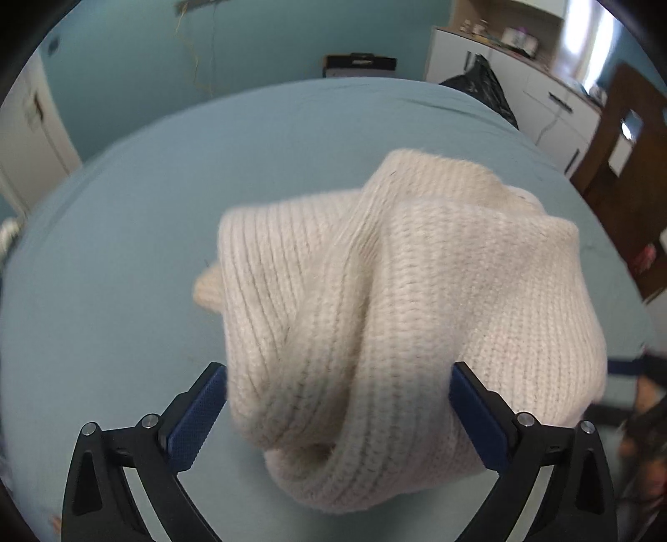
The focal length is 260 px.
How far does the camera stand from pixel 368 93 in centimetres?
54.9

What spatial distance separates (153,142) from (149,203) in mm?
273

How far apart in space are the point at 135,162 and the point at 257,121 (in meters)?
0.300

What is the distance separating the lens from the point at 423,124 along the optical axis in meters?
0.474

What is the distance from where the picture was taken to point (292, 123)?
439mm

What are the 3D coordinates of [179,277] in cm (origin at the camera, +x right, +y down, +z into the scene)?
(-19.1, -1.5, 27.3)

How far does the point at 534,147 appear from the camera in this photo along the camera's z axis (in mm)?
529

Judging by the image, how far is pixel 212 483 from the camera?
0.551 feet

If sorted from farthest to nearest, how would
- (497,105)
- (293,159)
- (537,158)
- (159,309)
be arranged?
(497,105)
(537,158)
(293,159)
(159,309)

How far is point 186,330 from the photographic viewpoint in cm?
24.3

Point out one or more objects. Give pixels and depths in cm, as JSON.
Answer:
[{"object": "seemingly smooth matt cloth sheet", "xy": [124, 233], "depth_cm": 30.4}]

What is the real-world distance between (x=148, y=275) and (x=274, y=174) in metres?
0.233

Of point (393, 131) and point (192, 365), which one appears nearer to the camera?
point (192, 365)

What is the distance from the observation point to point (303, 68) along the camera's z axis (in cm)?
120.8

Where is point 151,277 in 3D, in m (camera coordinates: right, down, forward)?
(-0.237, -0.015, 0.271)

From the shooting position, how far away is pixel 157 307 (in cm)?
25.3

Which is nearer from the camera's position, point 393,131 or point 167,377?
point 167,377

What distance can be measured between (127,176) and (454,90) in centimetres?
107.3
